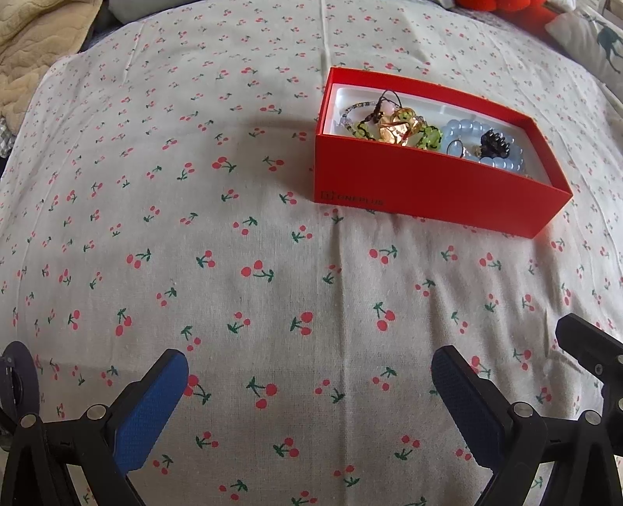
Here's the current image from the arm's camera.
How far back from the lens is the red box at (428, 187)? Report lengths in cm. Somewhere near 16.0 centimetres.
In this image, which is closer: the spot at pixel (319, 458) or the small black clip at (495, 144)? The spot at pixel (319, 458) is in front.
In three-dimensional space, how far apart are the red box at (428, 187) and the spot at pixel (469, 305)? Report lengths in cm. Roughly 7.8 centimetres.
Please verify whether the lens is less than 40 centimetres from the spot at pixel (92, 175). yes
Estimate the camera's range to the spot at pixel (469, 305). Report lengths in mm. Depth: 157 millimetres.
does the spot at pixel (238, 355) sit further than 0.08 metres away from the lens yes
